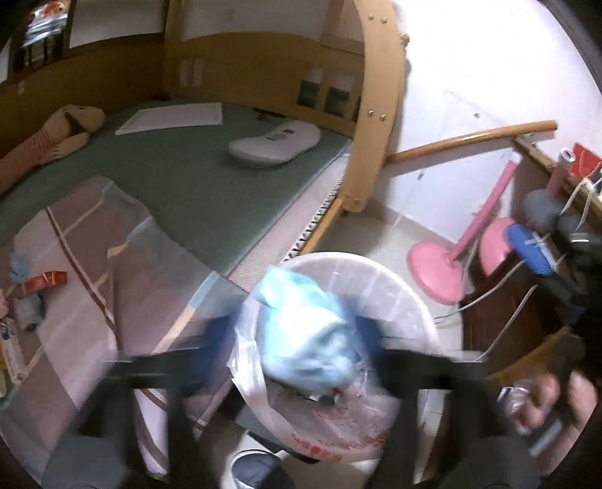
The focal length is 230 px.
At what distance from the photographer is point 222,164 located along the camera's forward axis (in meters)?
0.61

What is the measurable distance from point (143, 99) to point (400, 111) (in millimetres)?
1575

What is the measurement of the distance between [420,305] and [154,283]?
41.6cm

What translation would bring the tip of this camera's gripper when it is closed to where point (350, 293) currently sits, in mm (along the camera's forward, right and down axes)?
(231, 96, 47)

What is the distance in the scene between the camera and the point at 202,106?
1.03 metres

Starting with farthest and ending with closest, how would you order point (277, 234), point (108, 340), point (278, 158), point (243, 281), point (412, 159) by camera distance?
point (412, 159) → point (278, 158) → point (277, 234) → point (243, 281) → point (108, 340)

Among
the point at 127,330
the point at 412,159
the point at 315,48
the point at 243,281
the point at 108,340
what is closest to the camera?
the point at 108,340

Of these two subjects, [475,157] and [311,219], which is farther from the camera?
[475,157]

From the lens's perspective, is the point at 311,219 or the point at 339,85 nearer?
the point at 311,219

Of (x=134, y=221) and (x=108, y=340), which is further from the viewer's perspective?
(x=134, y=221)

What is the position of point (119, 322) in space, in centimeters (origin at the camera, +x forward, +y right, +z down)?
(25.7, -25.4, 11.8)

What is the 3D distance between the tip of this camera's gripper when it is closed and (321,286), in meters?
0.22

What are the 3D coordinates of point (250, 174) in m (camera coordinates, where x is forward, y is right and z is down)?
(0.597, -0.111, -0.184)

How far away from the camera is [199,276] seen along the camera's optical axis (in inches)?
13.64

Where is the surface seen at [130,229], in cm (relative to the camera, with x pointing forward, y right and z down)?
(37.4, -31.5, -2.6)

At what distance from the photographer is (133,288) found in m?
0.30

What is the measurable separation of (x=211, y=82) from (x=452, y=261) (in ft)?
5.39

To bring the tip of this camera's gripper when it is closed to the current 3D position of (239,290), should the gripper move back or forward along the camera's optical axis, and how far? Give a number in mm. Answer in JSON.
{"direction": "forward", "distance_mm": 224}

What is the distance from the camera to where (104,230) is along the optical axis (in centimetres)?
36.4

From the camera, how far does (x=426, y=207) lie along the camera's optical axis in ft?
3.46

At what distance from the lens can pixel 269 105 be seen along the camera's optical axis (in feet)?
3.40

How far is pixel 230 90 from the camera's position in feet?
3.47

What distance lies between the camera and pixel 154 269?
33.5 centimetres

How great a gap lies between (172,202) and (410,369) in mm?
521

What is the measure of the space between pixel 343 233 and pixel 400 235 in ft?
1.17

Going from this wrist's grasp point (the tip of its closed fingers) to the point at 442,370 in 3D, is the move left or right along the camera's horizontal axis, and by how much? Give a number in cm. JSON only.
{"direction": "right", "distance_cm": 5.1}

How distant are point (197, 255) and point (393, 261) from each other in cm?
89.7
